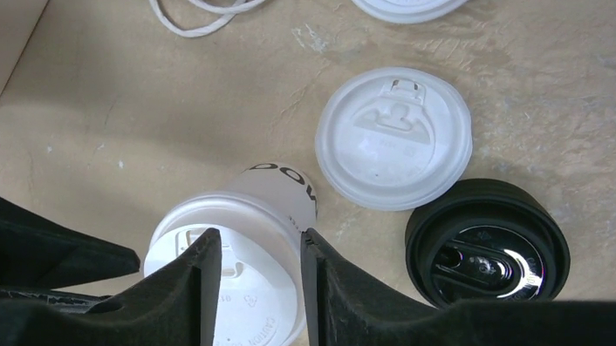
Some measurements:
How wide is the white lid at (394, 139) from the gripper's point of view in cm?
roughly 9.2 cm
what is distance of the white lid at (394, 139) to the camera
Report lengths in cm.
roughly 24.4 cm
What depth would a depth sensor at the camera report for the white-lidded paper cup at (261, 209) in cm?
roughly 17.6 cm
